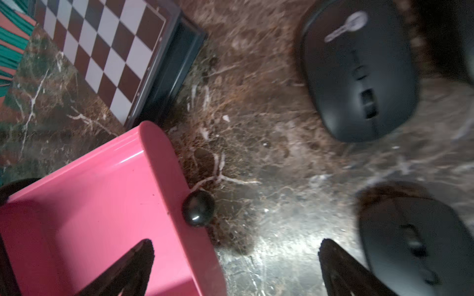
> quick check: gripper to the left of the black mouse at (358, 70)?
Yep
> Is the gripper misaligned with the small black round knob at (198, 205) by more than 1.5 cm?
Yep
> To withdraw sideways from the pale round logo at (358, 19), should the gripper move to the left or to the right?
Left
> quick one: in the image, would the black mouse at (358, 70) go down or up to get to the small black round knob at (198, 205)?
Down
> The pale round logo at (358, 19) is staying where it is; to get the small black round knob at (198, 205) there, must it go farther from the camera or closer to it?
Closer
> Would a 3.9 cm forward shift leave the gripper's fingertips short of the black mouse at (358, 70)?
Yep
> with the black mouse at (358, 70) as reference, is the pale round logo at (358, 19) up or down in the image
Up
